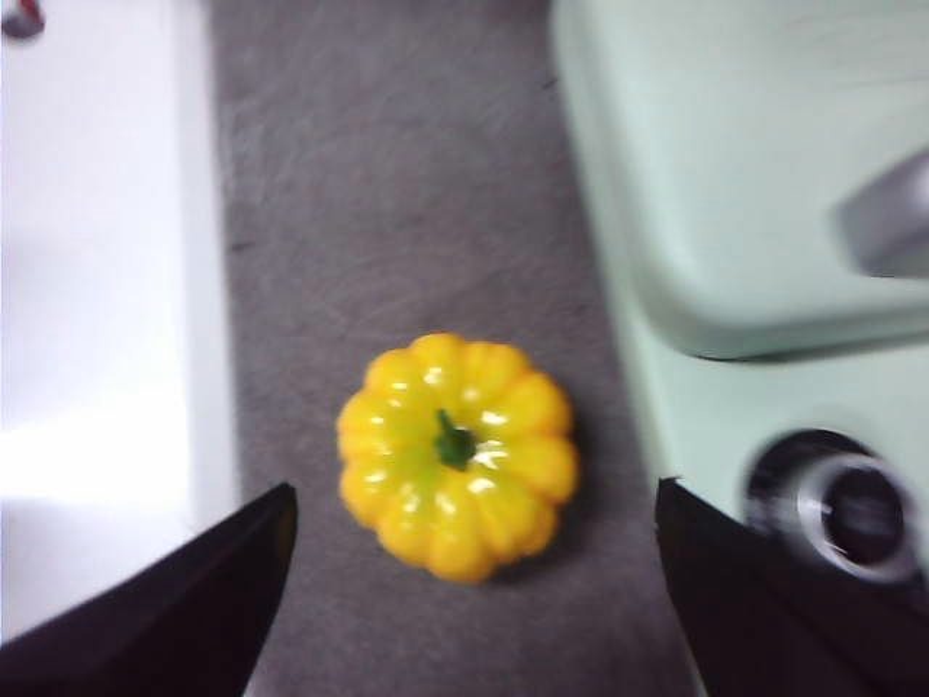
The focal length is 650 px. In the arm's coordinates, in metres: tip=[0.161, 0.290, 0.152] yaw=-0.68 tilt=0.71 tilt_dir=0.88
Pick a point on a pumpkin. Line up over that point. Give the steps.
Pumpkin: pixel (457, 455)
Spot straight below the gripper: (474, 531)
Offset right in the picture ≈ -0.005 m
Offset up in the picture ≈ 0.023 m
Picture right, in the arm's axes = (cos(yaw), sin(yaw)) = (cos(-0.68), sin(-0.68)) = (0.778, -0.629)
Picture up, in the arm's axes = (-sin(yaw), cos(yaw)) = (0.629, 0.778)
Move = offset right × picture right + offset up × picture up = -0.005 × (0.778, -0.629) + 0.023 × (0.629, 0.778) = (0.011, 0.021) m
Target = tip + move = (0.161, 0.290) + (0.011, 0.021) = (0.172, 0.311) m
Distance to move = √(0.011² + 0.021²) = 0.024 m
Lined up already (within 0.02 m)? 0.024 ≥ 0.02, so no
